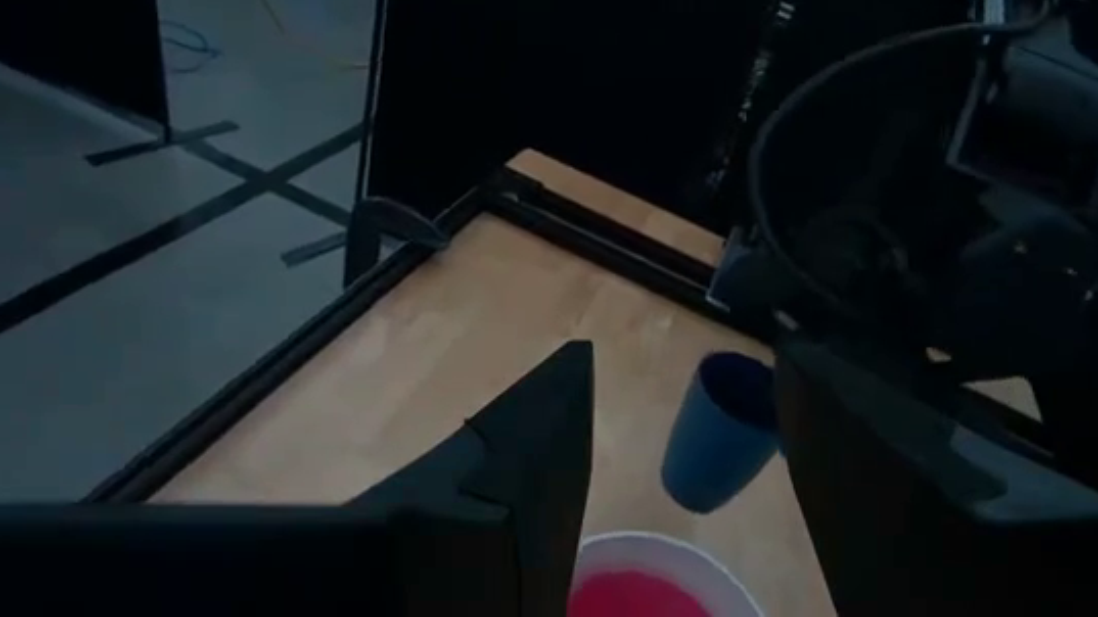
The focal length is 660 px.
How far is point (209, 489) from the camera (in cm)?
43.0
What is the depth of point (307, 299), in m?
1.60
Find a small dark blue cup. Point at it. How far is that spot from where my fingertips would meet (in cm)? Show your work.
Where the fingertips would meet: pixel (682, 371), depth ~ 11.0 cm
Small dark blue cup: pixel (718, 432), depth ~ 44.2 cm
Forward = object depth - fingertip depth = 44.2 - 11.0 = 33.2 cm
Right of the fingertips ~ 5.5 cm
Down from the fingertips ~ 9.9 cm
Straight-line distance = sqrt(forward**2 + right**2 + down**2) = sqrt(33.2**2 + 5.5**2 + 9.9**2) = 35.1 cm
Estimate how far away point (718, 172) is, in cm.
139.8
